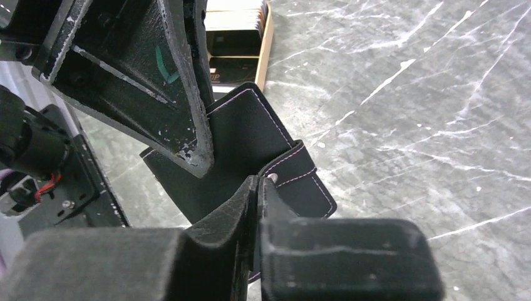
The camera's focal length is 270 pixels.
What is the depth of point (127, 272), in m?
0.03
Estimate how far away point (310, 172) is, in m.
0.15
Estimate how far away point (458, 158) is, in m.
0.31
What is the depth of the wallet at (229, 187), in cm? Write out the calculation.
True size ≈ 7.7 cm
Opposite edges: (187, 217), (299, 140)
Apparent size = sqrt((299 - 187)^2 + (217 - 140)^2) = 136 px
Depth = focal length * true size / apparent size = 270 * 7.7 / 136 = 15.3 cm
